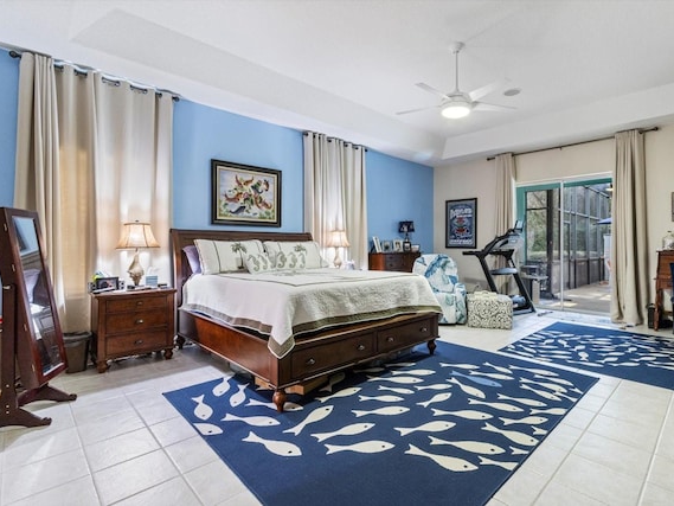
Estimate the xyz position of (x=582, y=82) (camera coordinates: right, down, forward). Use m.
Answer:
(3.13, -2.17, 4.42)

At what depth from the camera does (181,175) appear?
4425 mm

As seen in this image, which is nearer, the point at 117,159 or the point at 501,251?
the point at 117,159

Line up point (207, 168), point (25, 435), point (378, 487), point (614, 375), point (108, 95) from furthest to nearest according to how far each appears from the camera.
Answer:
point (207, 168) → point (108, 95) → point (614, 375) → point (25, 435) → point (378, 487)

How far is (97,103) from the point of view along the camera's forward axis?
12.4ft

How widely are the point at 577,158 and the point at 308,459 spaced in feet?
21.0

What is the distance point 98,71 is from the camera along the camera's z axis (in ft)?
12.3

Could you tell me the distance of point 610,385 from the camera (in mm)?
2871

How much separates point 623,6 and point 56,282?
5.65 m

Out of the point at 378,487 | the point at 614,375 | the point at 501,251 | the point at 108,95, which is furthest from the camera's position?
the point at 501,251

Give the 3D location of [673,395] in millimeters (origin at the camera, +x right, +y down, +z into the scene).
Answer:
(2602, 1098, 2650)

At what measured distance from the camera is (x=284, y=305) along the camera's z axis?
8.58ft

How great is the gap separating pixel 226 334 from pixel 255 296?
0.55 metres

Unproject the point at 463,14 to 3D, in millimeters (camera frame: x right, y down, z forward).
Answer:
(1131, -2112, 3132)

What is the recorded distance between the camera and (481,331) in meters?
4.78

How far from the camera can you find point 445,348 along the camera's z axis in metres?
3.96

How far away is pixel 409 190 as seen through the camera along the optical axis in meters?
7.43

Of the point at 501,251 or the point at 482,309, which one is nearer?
the point at 482,309

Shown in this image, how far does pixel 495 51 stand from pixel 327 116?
2276 millimetres

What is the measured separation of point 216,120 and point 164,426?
12.0 feet

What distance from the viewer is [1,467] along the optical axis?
6.47ft

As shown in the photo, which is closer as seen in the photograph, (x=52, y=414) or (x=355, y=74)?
(x=52, y=414)

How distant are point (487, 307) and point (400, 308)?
2.03 metres
